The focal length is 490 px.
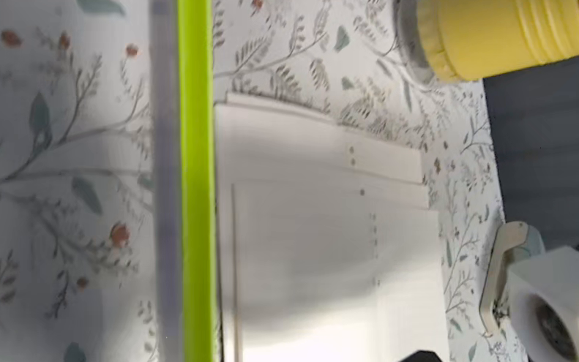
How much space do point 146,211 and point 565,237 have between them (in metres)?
0.704

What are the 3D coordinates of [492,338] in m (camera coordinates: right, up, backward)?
(0.237, -0.178, -0.664)

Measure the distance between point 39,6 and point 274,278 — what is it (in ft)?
0.693

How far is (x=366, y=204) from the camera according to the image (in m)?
0.433

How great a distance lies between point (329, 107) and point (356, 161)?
0.049m

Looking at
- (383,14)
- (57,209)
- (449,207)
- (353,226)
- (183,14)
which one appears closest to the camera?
(183,14)

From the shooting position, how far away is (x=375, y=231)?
1.440ft

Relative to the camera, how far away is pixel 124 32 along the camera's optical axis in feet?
0.861

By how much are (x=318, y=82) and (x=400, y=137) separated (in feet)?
0.492

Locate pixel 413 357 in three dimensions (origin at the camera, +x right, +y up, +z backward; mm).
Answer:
(54, -75, -244)

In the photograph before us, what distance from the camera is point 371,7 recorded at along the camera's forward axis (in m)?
0.517

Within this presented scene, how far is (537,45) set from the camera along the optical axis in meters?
0.497

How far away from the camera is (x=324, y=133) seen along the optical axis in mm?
390

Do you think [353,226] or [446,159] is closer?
[353,226]

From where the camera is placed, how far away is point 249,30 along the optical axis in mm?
355

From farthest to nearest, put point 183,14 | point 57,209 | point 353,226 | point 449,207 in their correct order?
point 449,207, point 353,226, point 57,209, point 183,14

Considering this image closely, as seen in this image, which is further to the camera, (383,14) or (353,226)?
(383,14)

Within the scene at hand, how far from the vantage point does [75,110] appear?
0.233 m

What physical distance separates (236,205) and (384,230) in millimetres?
180

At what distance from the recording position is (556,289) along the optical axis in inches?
6.33

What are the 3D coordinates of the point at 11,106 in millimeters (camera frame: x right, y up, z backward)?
(-128, 32, -206)

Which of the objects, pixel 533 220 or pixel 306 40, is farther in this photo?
pixel 533 220

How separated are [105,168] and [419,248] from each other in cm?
34.6
